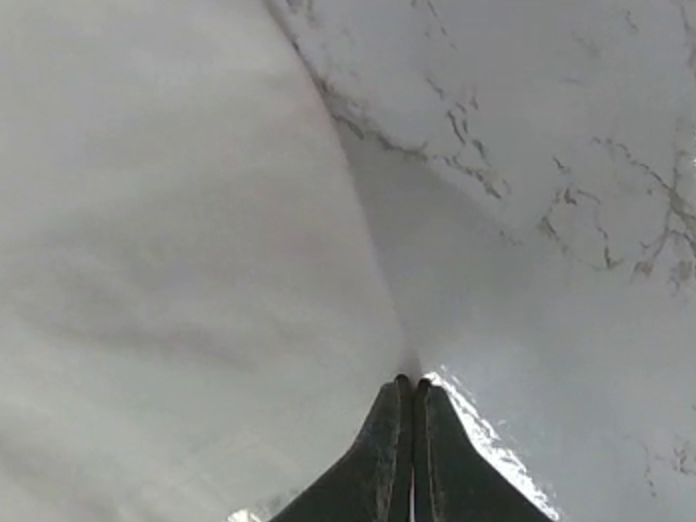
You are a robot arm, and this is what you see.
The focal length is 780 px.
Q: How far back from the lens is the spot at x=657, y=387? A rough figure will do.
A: About 0.17 metres from the camera.
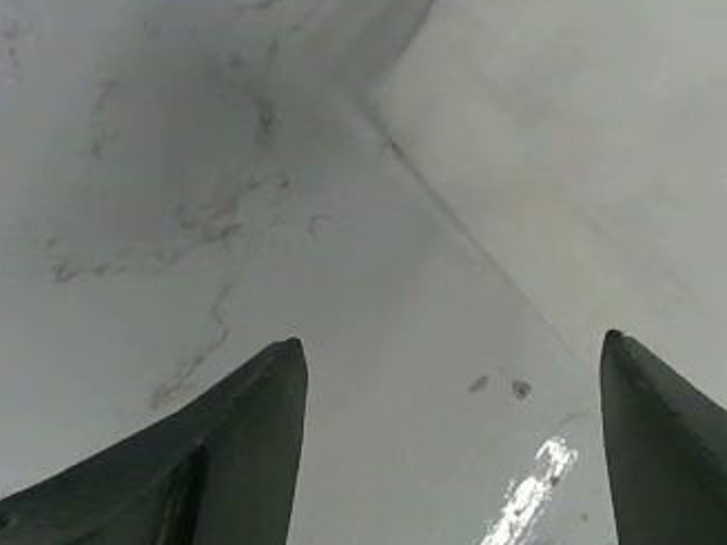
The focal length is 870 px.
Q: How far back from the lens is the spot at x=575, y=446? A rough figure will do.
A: About 0.22 metres from the camera.
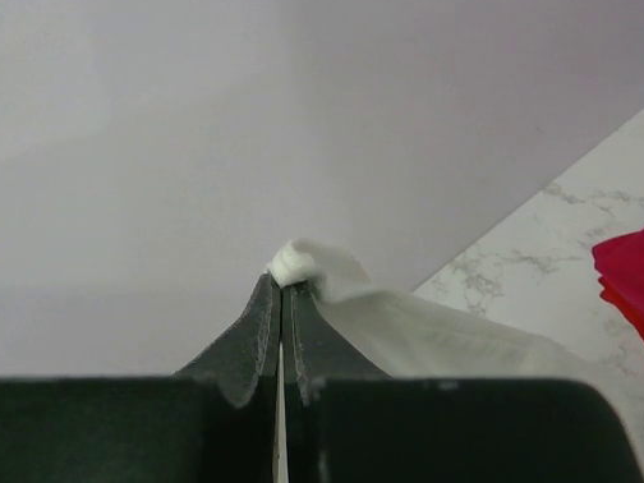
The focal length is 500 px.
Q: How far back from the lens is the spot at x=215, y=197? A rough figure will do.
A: About 0.65 metres from the camera.
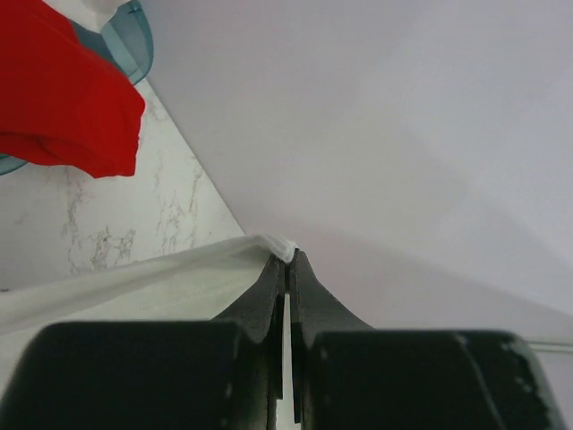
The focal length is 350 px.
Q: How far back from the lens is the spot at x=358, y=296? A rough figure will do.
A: About 0.95 metres from the camera.
